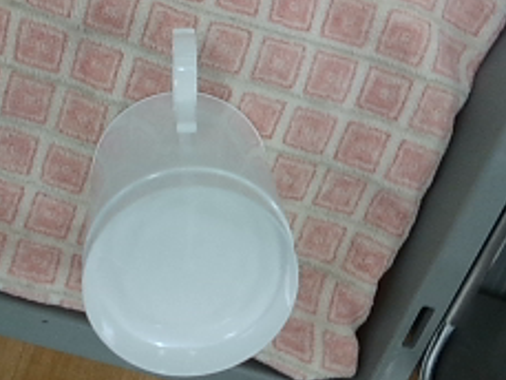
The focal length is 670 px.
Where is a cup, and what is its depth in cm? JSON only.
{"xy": [191, 275], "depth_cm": 20.8}
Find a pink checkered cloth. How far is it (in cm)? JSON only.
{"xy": [7, 18], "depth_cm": 25.6}
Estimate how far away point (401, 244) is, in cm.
28.5
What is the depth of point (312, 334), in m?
0.29
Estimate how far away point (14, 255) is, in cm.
26.9
